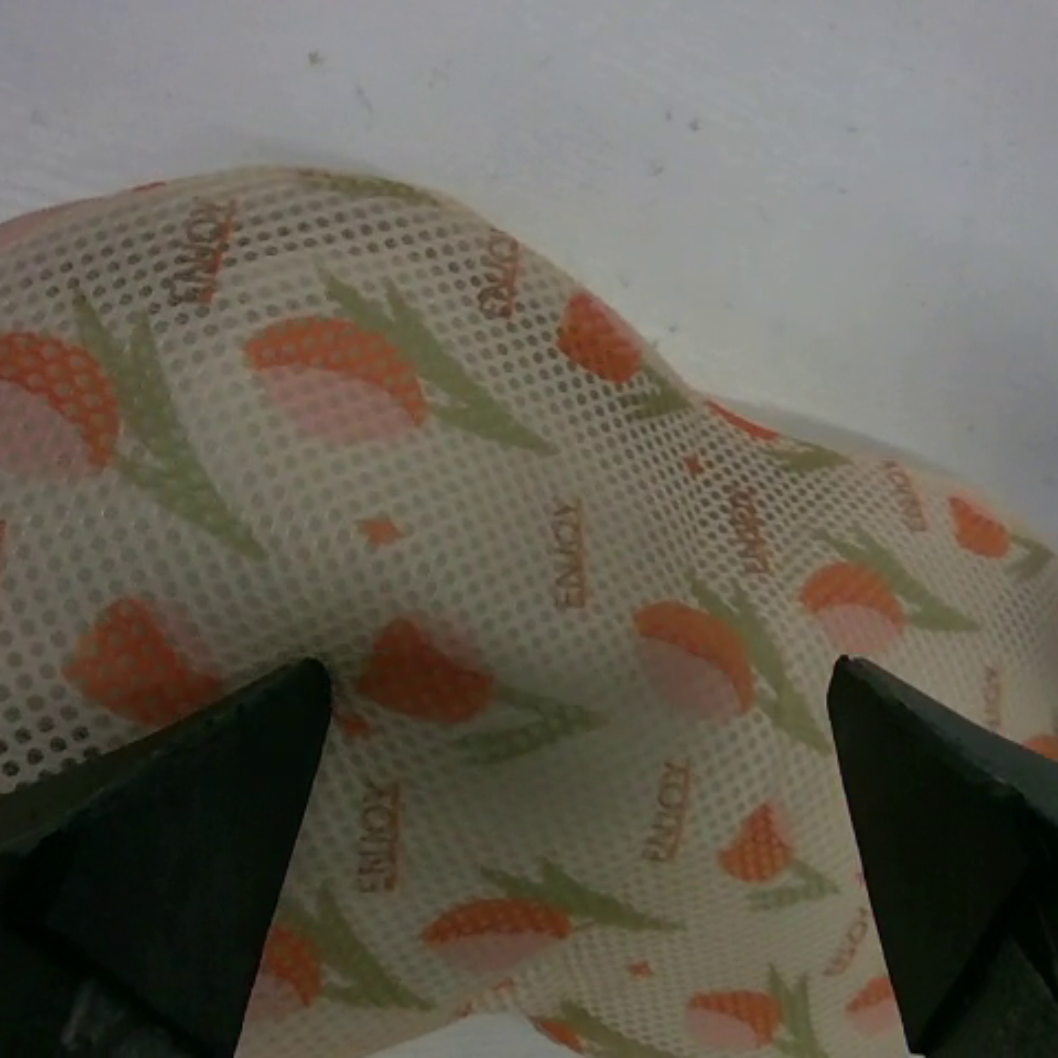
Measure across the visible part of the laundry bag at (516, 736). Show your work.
True span ≈ 15.7 cm
Edges: (516, 241), (516, 1012)
Span in pixels = 1012 - 241 = 771 px
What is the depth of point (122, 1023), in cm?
8.6
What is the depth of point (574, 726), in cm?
15.9
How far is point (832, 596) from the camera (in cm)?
19.0
